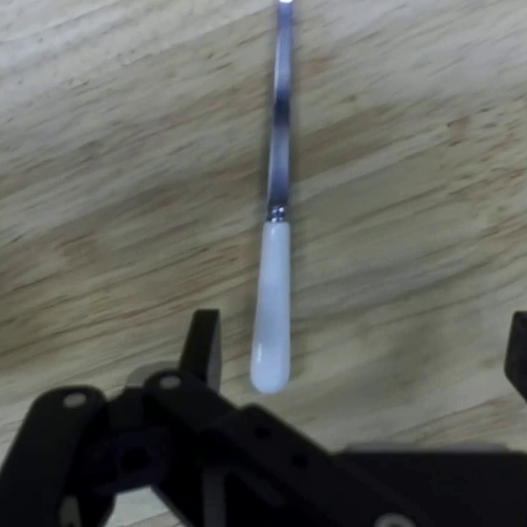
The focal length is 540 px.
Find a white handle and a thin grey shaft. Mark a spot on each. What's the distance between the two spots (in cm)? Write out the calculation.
White handle: at (272, 317), depth ≈ 17.8 cm
Thin grey shaft: at (279, 167), depth ≈ 16.8 cm
Gap in the image plane ≈ 4.8 cm
Depth gap = 17.8 - 16.8 = 1.0 cm
Straight-line distance = √(gap in the image plane² + depth gap²) = √(4.8² + 1.0²) = 4.9 cm
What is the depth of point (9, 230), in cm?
17.4
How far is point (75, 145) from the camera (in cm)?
16.7
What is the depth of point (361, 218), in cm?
17.6
